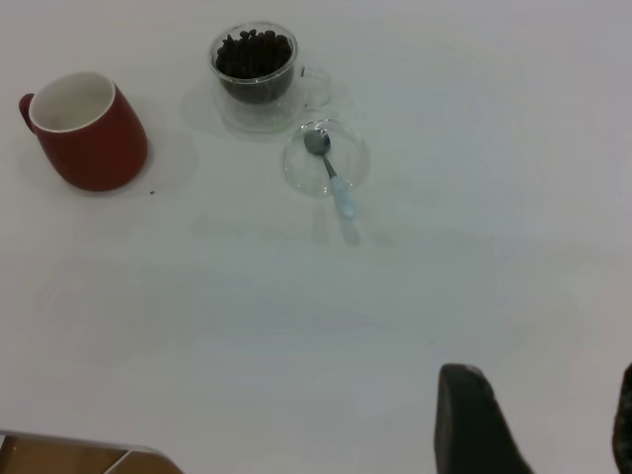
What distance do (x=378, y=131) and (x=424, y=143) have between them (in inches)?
1.86

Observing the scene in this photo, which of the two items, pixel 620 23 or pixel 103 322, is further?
pixel 620 23

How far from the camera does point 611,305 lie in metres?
0.493

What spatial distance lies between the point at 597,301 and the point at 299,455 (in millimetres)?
271

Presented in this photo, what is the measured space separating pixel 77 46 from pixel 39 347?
14.60 inches

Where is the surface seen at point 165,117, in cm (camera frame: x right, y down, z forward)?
(-15.4, -13.3, 63.5)

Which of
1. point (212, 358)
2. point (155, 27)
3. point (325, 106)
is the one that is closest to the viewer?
point (212, 358)

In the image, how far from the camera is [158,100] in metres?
0.649

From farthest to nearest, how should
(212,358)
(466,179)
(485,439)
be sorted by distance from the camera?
(466,179) → (212,358) → (485,439)

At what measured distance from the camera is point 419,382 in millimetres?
471

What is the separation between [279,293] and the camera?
0.519 meters

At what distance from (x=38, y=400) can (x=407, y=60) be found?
0.487m

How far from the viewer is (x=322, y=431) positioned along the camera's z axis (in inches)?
17.99

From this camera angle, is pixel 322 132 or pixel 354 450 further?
pixel 322 132

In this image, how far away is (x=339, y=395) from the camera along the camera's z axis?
1.542 ft

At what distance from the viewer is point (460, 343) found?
0.486 meters

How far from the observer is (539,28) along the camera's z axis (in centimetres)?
66.5

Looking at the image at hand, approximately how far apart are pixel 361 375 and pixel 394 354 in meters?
0.032

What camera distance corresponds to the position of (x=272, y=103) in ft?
1.980

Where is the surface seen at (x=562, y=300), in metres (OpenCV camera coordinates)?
(0.206, 0.047, 0.498)

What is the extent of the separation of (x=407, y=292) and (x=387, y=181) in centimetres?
11.9

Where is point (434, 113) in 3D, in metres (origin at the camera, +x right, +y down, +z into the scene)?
(0.125, -0.132, 0.613)

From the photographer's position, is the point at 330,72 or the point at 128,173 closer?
the point at 128,173
